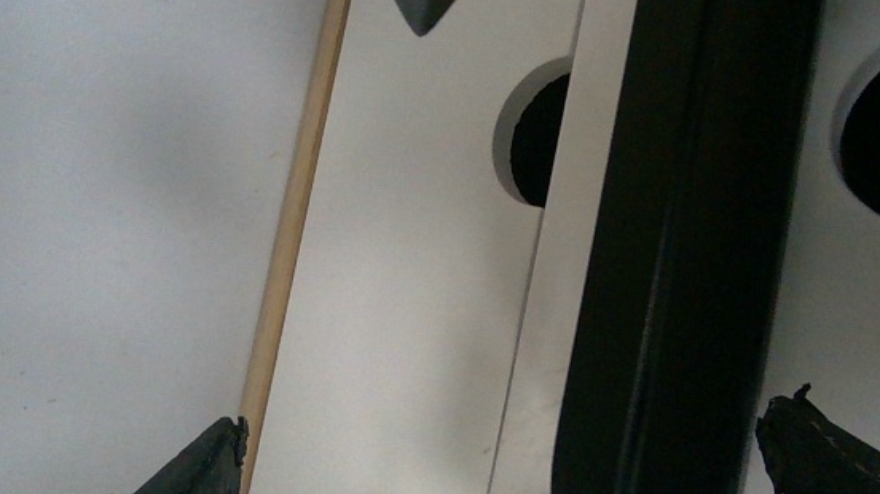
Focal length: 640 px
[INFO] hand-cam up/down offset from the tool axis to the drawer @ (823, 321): Up: 0.007 m.
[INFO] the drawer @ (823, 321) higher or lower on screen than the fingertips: Higher.
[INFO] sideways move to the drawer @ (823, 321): Right: 0.063 m.
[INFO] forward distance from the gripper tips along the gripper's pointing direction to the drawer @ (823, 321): 0.018 m.
